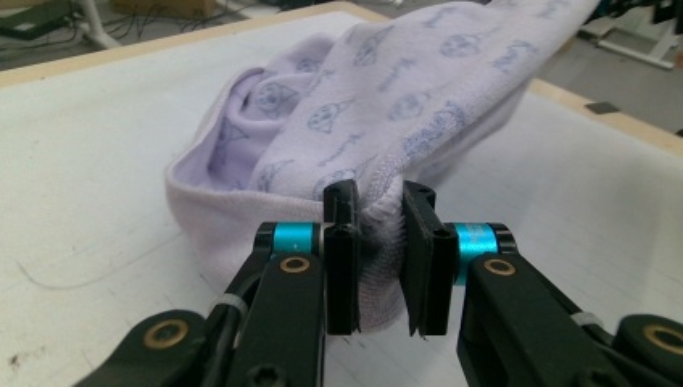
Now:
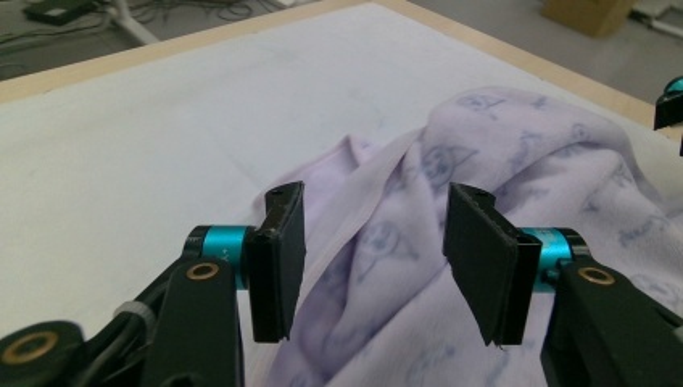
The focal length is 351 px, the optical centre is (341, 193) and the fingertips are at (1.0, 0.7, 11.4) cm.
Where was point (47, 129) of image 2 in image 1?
[48, 107]
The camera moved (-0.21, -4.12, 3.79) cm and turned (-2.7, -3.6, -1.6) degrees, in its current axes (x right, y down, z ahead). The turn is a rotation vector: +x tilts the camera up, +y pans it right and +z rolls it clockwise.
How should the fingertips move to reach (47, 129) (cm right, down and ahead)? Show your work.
Same point in image 1: (48, 107)
Lens distortion: small
Corrected for the turn = (48, 107) rotated by (2.7, 3.6, 1.6) degrees = (83, 86)
Disparity in y = 86 − 129 = -43 px
Pixels from centre = 86 − 193 = -107 px
Depth = (focal length × move down − pixels from centre × move ahead) / disparity = (351 × (-4.12) − (-107) × 3.79) / (-43) = (-1446.12 − (-405.53)) / (-43) = -1040.59 / (-43) = 24.2 cm
Right of the camera ≈ -20.5 cm
Down from the camera ≈ -4.4 cm
From the fingertips = (right, down, depth) − fingertips = (-20.5, -4.4, 24.2) − (1.0, 0.7, 11.4) = (-21.5, -5.1, 12.8) cm
Between the fingers? no
